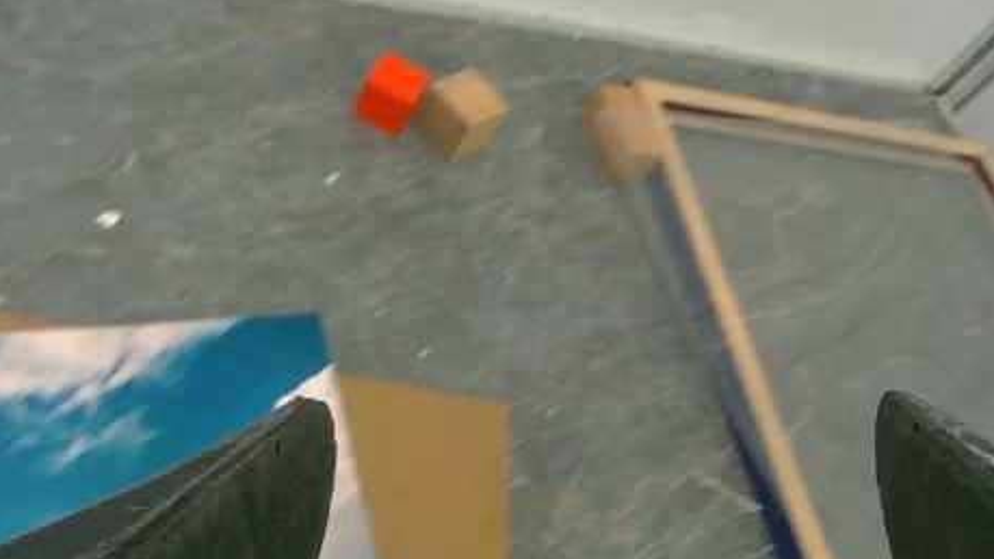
Operator: In this image, is the plain wooden block at (462, 107) narrower than 0.09 meters?
A. No
B. Yes
Robot: B.
Operator: How far into the scene is the plain wooden block at (462, 107), counting from the camera?
A. 0.917 meters
B. 3.639 meters
C. 1.827 meters
D. 0.460 meters
Robot: D.
Operator: What is the depth value of the red block at (393, 94)?
A. 0.819 meters
B. 0.451 meters
Robot: B.
